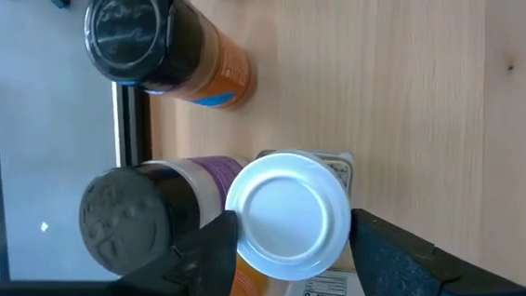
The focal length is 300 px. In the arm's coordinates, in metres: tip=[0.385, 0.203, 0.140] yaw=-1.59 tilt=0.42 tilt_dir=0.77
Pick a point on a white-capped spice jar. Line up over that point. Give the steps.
White-capped spice jar: pixel (289, 216)
Going straight down, the gripper lands at: (296, 222)
Error right in the image ≈ 0.000 m
Error up in the image ≈ 0.005 m
Image right, in the arm's axes = (cos(yaw), sin(yaw)) = (cos(-1.59), sin(-1.59)) = (-0.019, -1.000)
Image up, in the arm's axes = (-sin(yaw), cos(yaw)) = (1.000, -0.019)
Move = error right * image right + error up * image up = 0.000 * (-0.019, -1.000) + 0.005 * (1.000, -0.019) = (0.005, 0.000) m
Goal = tip + move = (0.385, 0.203) + (0.005, 0.000) = (0.390, 0.203) m
Distance to move = sqrt(0.005^2 + 0.000^2) = 0.005 m
Lined up before the move (within 0.02 m)? 0.005 < 0.02, so yes
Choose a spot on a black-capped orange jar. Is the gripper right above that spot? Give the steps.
Black-capped orange jar: pixel (155, 51)
Going straight down, the gripper lands at: (296, 222)
Error right in the image ≈ -0.052 m
Error up in the image ≈ 0.064 m
Image right, in the arm's axes = (cos(yaw), sin(yaw)) = (cos(-1.59), sin(-1.59)) = (-0.019, -1.000)
Image up, in the arm's axes = (-sin(yaw), cos(yaw)) = (1.000, -0.019)
Move = error right * image right + error up * image up = -0.052 * (-0.019, -1.000) + 0.064 * (1.000, -0.019) = (0.065, 0.051) m
Goal = tip + move = (0.385, 0.203) + (0.065, 0.051) = (0.450, 0.254) m
Distance to move = sqrt(0.065^2 + 0.051^2) = 0.083 m
Lined up (within 0.02 m)? 0.083 >= 0.02, so no
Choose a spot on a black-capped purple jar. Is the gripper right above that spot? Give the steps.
Black-capped purple jar: pixel (128, 222)
Going straight down, the gripper lands at: (296, 222)
Error right in the image ≈ -0.061 m
Error up in the image ≈ 0.000 m
Image right, in the arm's axes = (cos(yaw), sin(yaw)) = (cos(-1.59), sin(-1.59)) = (-0.019, -1.000)
Image up, in the arm's axes = (-sin(yaw), cos(yaw)) = (1.000, -0.019)
Move = error right * image right + error up * image up = -0.061 * (-0.019, -1.000) + 0.000 * (1.000, -0.019) = (0.001, 0.061) m
Goal = tip + move = (0.385, 0.203) + (0.001, 0.061) = (0.386, 0.264) m
Distance to move = sqrt(0.001^2 + 0.061^2) = 0.061 m
Lined up (within 0.02 m)? 0.061 >= 0.02, so no
